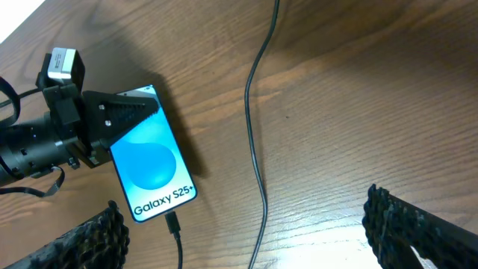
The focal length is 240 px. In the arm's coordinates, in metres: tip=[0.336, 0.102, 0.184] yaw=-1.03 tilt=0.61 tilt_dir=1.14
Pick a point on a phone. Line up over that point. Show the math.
Phone: at (158, 186)
Going straight down, the gripper lands at: (300, 174)
Error right in the image ≈ -0.153 m
Error up in the image ≈ -0.016 m
Image right, in the arm's axes = (cos(yaw), sin(yaw)) = (cos(-1.03), sin(-1.03)) = (0.515, -0.857)
Image up, in the arm's axes = (-sin(yaw), cos(yaw)) = (0.857, 0.515)
Move = error right × image right + error up × image up = -0.153 × (0.515, -0.857) + (-0.016) × (0.857, 0.515) = (-0.093, 0.123) m
New position = tip + move = (0.336, 0.102) + (-0.093, 0.123) = (0.243, 0.225) m
Distance to move = √((-0.093)² + 0.123²) = 0.154 m
Already lined up (within 0.02 m)? 0.154 ≥ 0.02, so no
